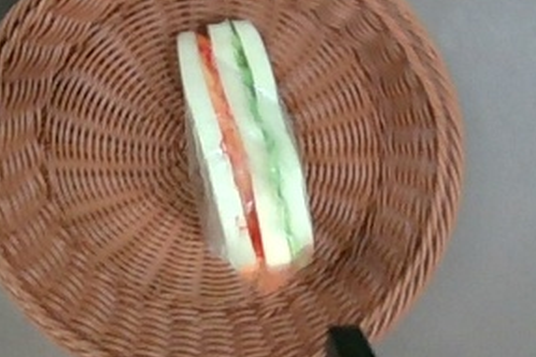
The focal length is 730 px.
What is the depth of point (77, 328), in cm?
45.1
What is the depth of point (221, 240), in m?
0.37
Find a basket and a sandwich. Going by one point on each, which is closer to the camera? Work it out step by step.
Basket: at (75, 171), depth ≈ 46.4 cm
Sandwich: at (258, 223), depth ≈ 35.8 cm
Compare the depths: 35.8 < 46.4
Answer: sandwich
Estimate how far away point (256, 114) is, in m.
0.39
